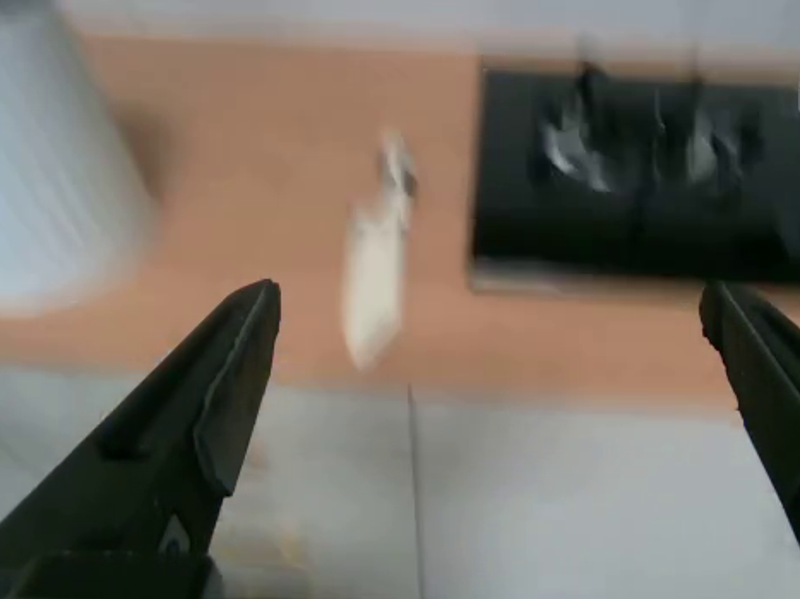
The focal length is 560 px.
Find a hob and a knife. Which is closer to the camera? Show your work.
Hob: pixel (713, 171), depth ~ 53.9 cm
Knife: pixel (374, 257), depth ~ 43.5 cm
Depths: 43.5 < 53.9
Answer: knife
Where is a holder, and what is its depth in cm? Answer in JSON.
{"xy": [19, 154], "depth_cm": 34.6}
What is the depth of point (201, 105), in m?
0.615
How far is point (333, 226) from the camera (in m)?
0.477
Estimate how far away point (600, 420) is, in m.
0.375
